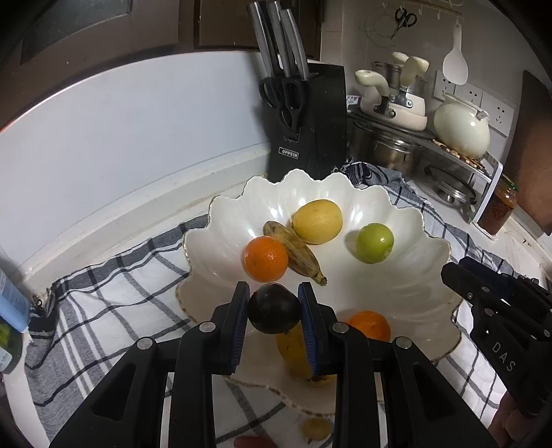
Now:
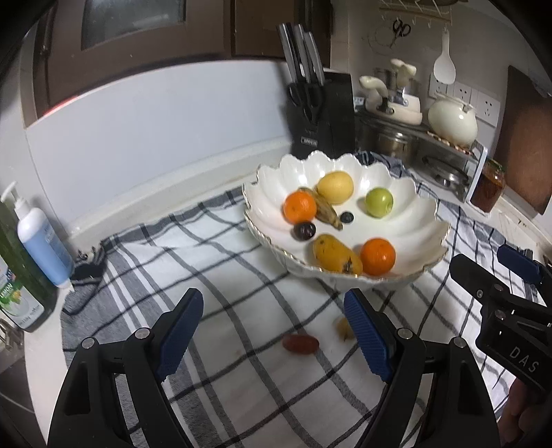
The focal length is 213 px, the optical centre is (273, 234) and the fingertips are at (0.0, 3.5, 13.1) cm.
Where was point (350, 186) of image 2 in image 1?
[337, 222]
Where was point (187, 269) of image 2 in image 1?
[130, 335]
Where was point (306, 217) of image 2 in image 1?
[272, 276]
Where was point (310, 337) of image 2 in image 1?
[268, 440]
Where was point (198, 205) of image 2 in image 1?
[147, 242]
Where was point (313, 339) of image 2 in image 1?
[270, 443]
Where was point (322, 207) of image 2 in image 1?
[298, 257]
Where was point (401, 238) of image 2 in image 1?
[401, 295]
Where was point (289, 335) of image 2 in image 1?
[242, 435]
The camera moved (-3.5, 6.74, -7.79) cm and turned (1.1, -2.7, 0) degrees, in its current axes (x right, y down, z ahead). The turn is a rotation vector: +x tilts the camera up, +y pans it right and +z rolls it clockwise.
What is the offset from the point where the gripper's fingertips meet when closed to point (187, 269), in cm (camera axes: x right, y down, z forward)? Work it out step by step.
In image 1: (130, 335)
Lens distortion: too large to triangulate
Estimated depth: about 25.4 cm
Right of the camera: about -11.0 cm
Down from the camera: about 4.5 cm
From the fingertips = (right, down, depth) - fingertips = (-11.0, 4.5, 25.4) - (0.0, 3.5, 13.1) = (-11.0, 1.0, 12.3) cm
If I closed now, would that point be between the fingertips? no
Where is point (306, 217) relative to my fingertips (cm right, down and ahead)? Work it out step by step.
In image 1: (272, 276)
Lens distortion: small
With the camera's turn undone = (272, 276) rotated by (-1.1, 2.7, 0) degrees = (282, 280)
Disparity in y = 280 - 217 = 63 px
Pixels from centre = 280 - 234 = 46 px
Depth = (focal length * move down - pixels from centre * move ahead) / disparity = (213 * 6.74 - 46 * (-7.79)) / 63 = (1435.62 - (-358.34)) / 63 = 1793.96 / 63 = 28.5 cm
Right of the camera = (x - centre x) * depth / focal length = (306 - 273) * 28.5 / 213 = 4.4 cm
Down from the camera = (y - centre y) * depth / focal length = (217 - 234) * 28.5 / 213 = -2.3 cm
From the fingertips = (right, down, depth) - fingertips = (4.4, -2.3, 28.5) - (0.0, 3.5, 13.1) = (4.4, -5.8, 15.4) cm
If I closed now, would that point be between the fingertips? no
